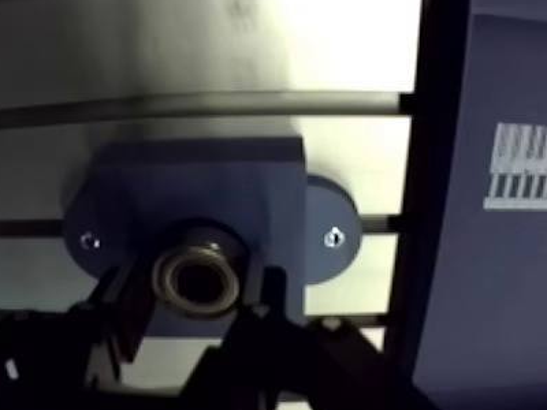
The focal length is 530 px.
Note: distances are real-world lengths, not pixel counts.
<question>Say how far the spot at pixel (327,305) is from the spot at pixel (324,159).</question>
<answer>68 millimeters</answer>
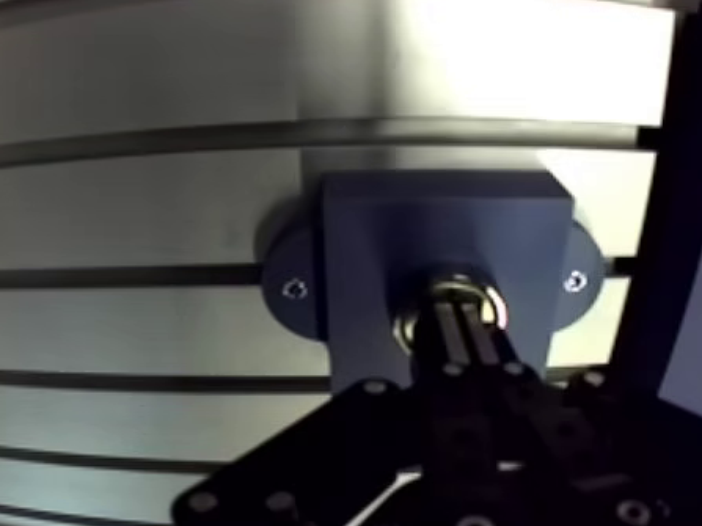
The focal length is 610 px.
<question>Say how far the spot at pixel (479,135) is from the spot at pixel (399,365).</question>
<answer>79 millimeters</answer>
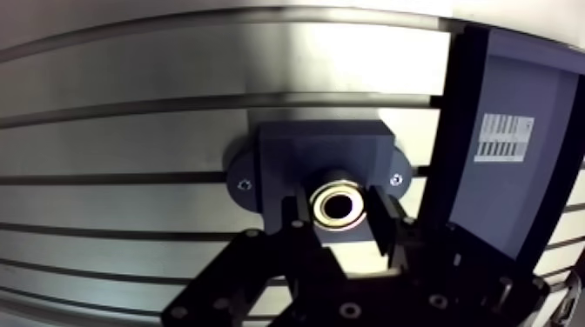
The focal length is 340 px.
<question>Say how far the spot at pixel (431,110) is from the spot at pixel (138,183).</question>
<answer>200 millimeters</answer>
